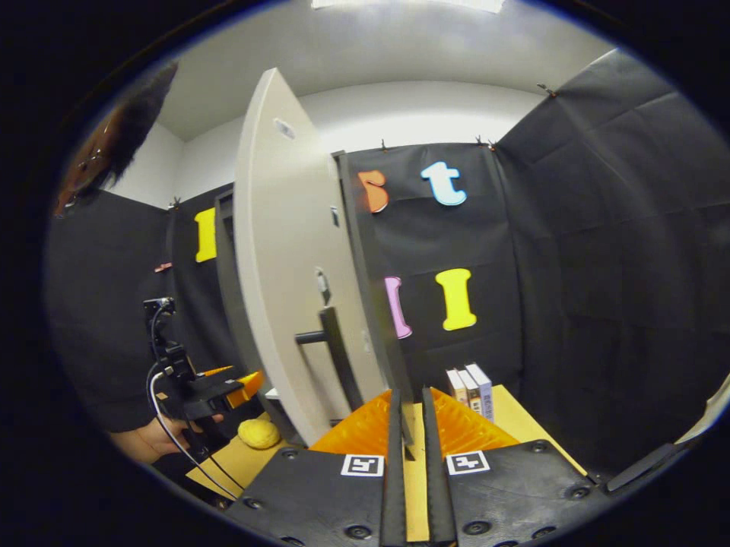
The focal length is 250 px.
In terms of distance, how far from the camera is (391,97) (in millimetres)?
1127

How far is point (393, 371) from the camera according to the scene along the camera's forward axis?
0.46 m

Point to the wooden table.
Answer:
(506, 425)

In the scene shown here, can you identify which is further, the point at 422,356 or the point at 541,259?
the point at 422,356

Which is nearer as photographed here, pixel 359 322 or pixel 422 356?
pixel 359 322

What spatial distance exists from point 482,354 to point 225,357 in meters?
1.20

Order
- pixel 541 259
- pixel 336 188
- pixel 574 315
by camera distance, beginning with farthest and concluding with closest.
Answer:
pixel 541 259
pixel 574 315
pixel 336 188

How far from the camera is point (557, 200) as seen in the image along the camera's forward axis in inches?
25.26

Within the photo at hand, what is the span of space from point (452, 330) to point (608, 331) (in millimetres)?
660

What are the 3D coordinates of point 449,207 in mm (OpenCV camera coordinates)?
(369, -342, 1007)

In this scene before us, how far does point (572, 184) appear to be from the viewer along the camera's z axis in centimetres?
54.0

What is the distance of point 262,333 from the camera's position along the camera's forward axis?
0.14 m

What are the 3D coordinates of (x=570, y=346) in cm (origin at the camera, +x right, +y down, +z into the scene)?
(76.5, 31.5, 64.3)

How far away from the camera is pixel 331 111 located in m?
1.12

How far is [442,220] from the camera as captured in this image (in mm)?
1004

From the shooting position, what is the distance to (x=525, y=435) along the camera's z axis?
1.420 feet

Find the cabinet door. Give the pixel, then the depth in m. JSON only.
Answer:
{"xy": [281, 251], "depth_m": 0.185}

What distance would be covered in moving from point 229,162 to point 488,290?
5.043ft

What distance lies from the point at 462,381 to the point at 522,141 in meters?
1.07
